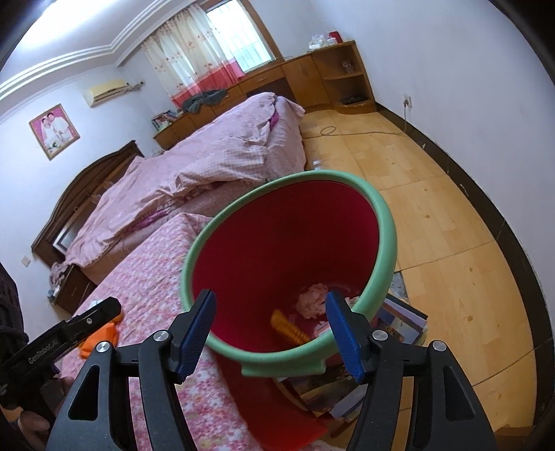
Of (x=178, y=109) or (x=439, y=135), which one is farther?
(x=178, y=109)

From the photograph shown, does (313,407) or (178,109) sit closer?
(313,407)

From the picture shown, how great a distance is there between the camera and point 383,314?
1.137 feet

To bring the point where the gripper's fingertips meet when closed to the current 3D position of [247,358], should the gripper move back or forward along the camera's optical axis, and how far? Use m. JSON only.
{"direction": "forward", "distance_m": 0.029}

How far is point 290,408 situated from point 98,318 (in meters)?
0.350

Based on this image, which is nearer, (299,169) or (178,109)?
(299,169)

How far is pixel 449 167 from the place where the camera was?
0.824 meters

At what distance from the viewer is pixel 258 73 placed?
2.224 m

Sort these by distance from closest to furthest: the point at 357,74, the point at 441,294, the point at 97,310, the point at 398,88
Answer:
the point at 97,310
the point at 441,294
the point at 398,88
the point at 357,74

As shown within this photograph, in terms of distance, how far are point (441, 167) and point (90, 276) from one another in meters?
2.654

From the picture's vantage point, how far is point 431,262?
65.5 cm

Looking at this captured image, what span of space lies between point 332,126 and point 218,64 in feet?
6.643

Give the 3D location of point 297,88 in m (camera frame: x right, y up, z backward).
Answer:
(0.321, 1.900, -2.253)

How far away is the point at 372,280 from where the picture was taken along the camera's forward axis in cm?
14.7

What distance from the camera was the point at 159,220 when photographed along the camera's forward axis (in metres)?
0.860

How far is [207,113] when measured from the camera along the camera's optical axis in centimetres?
262.4

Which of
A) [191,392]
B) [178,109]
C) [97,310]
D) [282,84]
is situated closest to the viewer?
[97,310]

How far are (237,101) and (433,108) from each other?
249.4cm

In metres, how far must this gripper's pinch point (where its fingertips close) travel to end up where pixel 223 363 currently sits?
0.135

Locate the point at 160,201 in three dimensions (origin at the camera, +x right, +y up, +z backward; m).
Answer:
(-0.492, 0.159, -0.840)

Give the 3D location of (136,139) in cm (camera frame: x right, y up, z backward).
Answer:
(-208.1, 150.0, -256.1)

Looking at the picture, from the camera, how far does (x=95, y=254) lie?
45.01 inches

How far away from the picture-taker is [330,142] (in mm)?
1635

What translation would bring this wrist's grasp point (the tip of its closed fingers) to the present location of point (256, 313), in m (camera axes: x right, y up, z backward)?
(-0.030, -0.096, -0.229)

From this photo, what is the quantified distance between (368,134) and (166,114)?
315.7 cm

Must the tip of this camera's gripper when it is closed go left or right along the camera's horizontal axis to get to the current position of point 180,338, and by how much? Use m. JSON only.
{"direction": "left", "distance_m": 0.038}

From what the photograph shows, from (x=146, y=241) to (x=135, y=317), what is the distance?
0.229 metres
